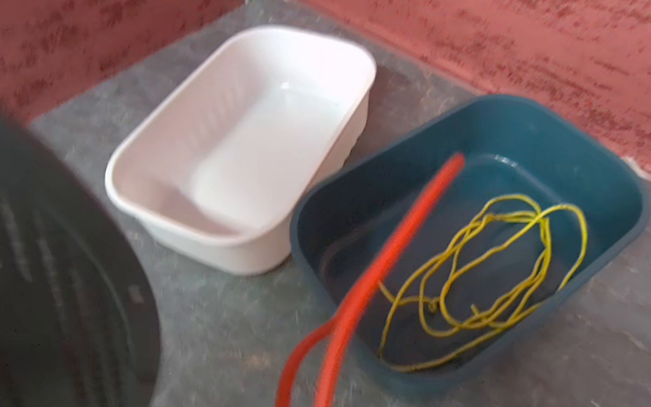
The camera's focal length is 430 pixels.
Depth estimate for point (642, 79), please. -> roughly 36.8 centimeters
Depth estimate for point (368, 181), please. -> roughly 34.9 centimeters
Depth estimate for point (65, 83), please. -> roughly 58.3 centimeters
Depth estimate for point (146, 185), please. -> roughly 39.4 centimeters
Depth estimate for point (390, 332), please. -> roughly 31.4 centimeters
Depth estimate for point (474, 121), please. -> roughly 37.7 centimeters
